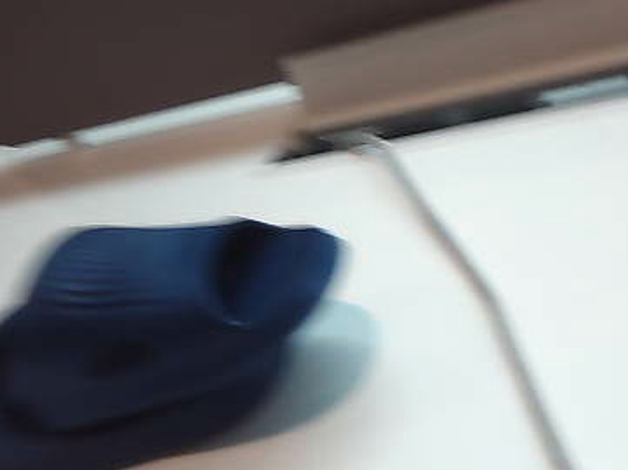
Can you tell me which is farther away, the point at (510,437) or the point at (279,18)? Tell me briefly. It would be the point at (279,18).
Give me the difference in range between the point at (566,206) and the point at (501,427), the first being farther. Round it. Tell me briefly. Estimated 0.12 m.
Could you estimate how far the point at (261,467) is from the camera? Round it. Tell me briefly. About 0.38 m from the camera.
Please report how much more distance separates the camera from the point at (616,65) than from the point at (298,446). Round it. Tell me briefly. The gap is 0.21 m.
